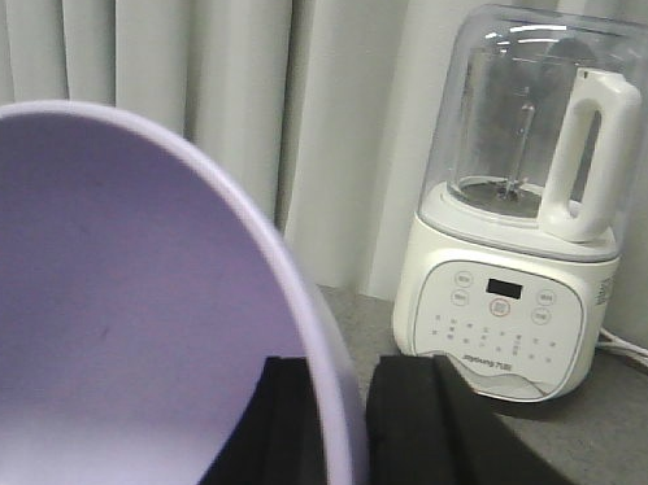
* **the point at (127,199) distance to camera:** 15 cm
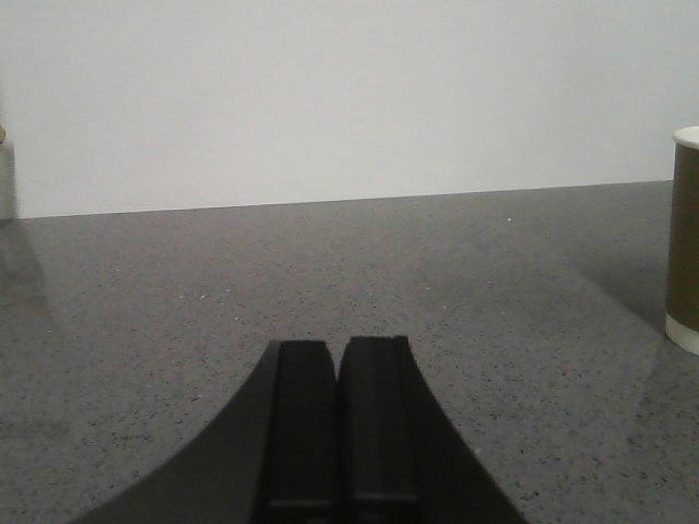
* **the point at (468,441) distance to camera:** 28 cm
